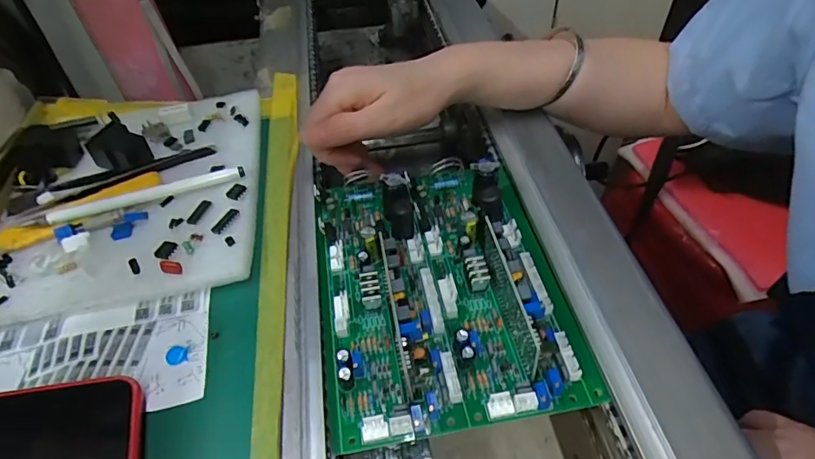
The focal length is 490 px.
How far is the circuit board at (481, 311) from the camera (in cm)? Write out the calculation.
Opposite edges: (328, 434), (604, 380)
Actual size: about 16.0 cm
Size in the image = sqrt((604 - 328)^2 + (434 - 380)^2) = 281 px
Depth = focal length * actual size / size in the image = 490 * 16.0 / 281 = 27.9 cm
